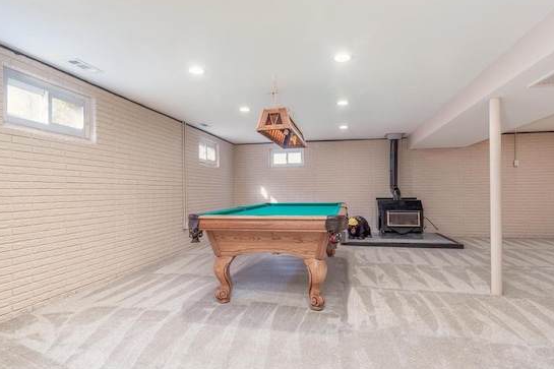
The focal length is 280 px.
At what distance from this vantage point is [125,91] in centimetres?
384

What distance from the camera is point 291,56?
9.13 feet

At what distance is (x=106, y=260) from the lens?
3.67m

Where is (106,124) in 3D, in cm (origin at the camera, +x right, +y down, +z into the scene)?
(-221, -78, 377)

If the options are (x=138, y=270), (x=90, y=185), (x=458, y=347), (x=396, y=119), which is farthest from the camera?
(x=396, y=119)

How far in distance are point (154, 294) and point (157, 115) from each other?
291 cm

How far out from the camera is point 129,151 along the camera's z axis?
413cm

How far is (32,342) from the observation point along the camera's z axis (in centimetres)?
223

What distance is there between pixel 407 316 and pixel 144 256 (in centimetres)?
371

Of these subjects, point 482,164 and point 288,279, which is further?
point 482,164

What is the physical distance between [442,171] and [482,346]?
5610mm

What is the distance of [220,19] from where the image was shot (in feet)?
7.24

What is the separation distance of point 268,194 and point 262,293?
4581 millimetres

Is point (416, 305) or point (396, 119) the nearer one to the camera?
point (416, 305)

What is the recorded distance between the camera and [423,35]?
2.37m

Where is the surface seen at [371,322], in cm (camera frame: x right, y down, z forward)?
(84, 122, 244)

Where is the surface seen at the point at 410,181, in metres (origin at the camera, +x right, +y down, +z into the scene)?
(3.35, -0.07, 6.95)

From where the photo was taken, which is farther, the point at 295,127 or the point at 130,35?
the point at 295,127

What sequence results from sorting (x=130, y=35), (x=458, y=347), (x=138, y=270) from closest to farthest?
(x=458, y=347)
(x=130, y=35)
(x=138, y=270)

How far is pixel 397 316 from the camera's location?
254 cm

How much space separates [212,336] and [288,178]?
5.54m

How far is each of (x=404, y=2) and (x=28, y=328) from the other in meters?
3.93

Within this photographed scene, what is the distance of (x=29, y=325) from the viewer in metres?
2.50
